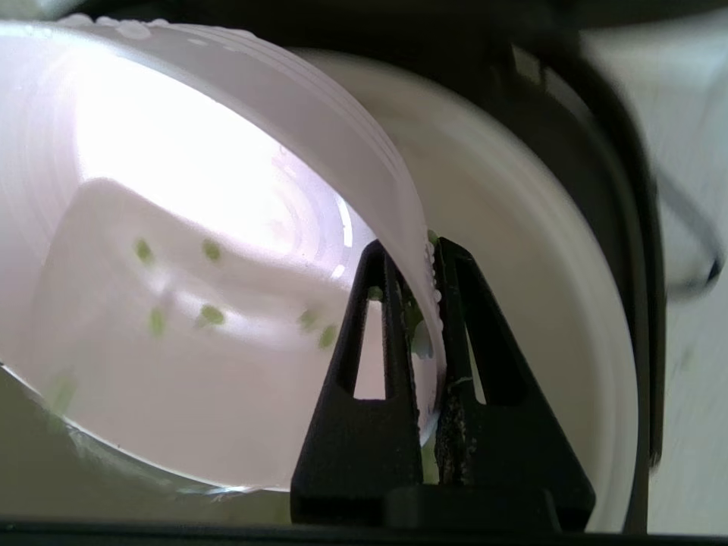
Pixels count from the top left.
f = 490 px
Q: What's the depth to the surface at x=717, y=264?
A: Maybe 391 mm.
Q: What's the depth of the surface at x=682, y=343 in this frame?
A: The camera is 374 mm from the surface at x=682, y=343.
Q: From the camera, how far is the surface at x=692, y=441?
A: I'd estimate 356 mm.
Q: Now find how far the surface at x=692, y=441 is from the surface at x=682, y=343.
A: Close to 72 mm.
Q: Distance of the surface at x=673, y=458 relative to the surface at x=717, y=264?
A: 159 mm or so.
